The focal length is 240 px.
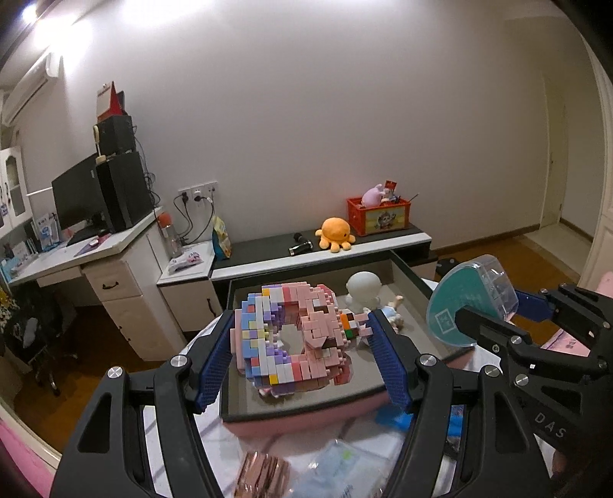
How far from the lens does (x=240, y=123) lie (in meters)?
1.105

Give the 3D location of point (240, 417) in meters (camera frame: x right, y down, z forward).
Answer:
(-0.055, 0.150, 0.171)

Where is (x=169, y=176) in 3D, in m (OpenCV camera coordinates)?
(-0.756, -0.437, 1.161)

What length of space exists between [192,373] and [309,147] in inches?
51.89

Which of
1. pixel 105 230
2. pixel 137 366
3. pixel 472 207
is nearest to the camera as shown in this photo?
pixel 105 230

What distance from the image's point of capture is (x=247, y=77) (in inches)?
38.93

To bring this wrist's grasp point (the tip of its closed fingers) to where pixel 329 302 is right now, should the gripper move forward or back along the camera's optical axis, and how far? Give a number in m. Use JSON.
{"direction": "back", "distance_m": 0.023}

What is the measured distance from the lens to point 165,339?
1.013m

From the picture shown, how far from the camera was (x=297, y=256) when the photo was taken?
3.759ft

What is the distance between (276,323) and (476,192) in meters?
2.104

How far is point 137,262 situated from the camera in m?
0.889

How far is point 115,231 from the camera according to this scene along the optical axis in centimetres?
90.6

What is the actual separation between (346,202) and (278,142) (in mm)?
540

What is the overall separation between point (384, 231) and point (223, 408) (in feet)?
4.135

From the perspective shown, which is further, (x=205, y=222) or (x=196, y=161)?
(x=205, y=222)

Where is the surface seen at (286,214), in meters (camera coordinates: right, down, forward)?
(-0.085, -0.222, 1.383)

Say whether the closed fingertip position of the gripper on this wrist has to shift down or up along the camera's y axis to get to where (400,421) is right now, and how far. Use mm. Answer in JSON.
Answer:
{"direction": "down", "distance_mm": 133}

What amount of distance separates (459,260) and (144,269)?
6.972 ft

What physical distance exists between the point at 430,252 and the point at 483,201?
0.984 meters

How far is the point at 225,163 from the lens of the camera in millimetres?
1192

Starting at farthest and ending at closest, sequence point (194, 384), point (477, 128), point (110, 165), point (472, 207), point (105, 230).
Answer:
point (472, 207) > point (477, 128) > point (105, 230) > point (110, 165) > point (194, 384)

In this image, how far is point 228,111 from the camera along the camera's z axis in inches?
41.74

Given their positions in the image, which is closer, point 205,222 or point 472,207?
point 205,222

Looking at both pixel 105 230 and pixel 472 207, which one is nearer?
pixel 105 230

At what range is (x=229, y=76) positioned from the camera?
0.965 metres

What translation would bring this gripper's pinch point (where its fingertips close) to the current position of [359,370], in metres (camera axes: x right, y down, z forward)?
(0.071, 0.108, 0.125)

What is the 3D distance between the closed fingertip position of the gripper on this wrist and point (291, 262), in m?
0.977
